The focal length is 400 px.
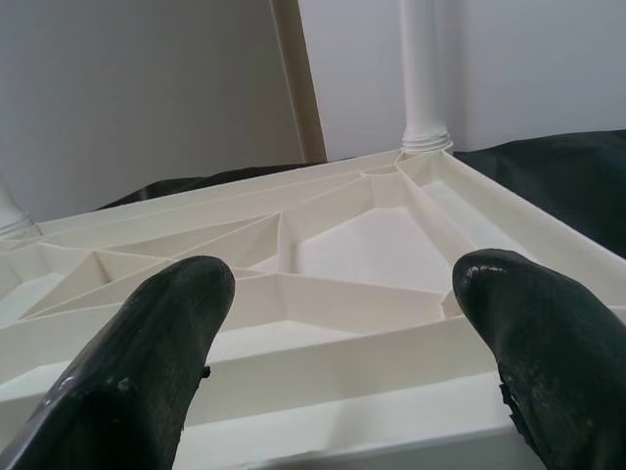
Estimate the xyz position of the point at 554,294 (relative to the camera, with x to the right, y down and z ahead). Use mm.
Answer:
(44, 12, 71)

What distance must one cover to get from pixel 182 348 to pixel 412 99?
44.8cm

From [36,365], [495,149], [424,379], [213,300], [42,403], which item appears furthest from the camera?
[495,149]

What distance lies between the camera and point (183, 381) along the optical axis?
0.075 m

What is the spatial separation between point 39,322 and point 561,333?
260mm

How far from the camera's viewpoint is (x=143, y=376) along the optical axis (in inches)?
2.41

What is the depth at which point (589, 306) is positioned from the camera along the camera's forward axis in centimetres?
6.8

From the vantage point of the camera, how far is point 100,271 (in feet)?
1.115

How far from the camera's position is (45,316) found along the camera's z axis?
0.737 feet

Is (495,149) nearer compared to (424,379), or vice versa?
(424,379)

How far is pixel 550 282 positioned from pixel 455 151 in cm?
45.6

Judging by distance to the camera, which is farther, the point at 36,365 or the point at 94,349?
the point at 36,365

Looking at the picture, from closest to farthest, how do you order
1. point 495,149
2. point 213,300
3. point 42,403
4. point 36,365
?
1. point 42,403
2. point 213,300
3. point 36,365
4. point 495,149

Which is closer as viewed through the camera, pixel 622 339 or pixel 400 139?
pixel 622 339

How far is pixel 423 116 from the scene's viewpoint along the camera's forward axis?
45.4 centimetres

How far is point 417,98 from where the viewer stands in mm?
453

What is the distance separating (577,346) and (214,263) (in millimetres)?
75

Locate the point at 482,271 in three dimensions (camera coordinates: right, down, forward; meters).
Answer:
(0.038, 0.009, 0.088)

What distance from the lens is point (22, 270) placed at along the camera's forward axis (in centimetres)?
41.1

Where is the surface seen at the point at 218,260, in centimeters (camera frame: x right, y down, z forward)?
(-2.4, 0.8, 10.0)

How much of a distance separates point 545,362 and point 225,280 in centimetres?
7.0

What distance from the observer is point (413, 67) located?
445 millimetres
